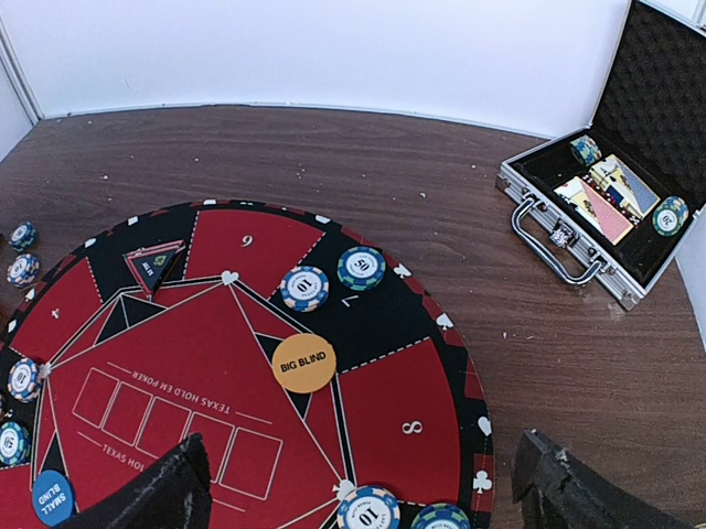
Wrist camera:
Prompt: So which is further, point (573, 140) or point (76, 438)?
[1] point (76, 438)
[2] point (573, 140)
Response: 2

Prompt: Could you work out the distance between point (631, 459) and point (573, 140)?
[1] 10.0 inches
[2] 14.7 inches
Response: 2

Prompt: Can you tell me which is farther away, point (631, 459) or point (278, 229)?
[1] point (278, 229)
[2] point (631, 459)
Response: 1

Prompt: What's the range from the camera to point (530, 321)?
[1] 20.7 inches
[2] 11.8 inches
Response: 2

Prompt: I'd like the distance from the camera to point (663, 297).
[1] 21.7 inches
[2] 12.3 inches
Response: 2

